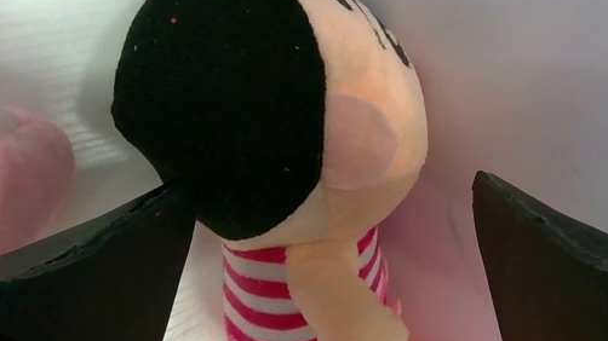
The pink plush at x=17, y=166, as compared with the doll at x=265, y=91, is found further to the left in the image.
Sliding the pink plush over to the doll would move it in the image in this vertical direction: up.
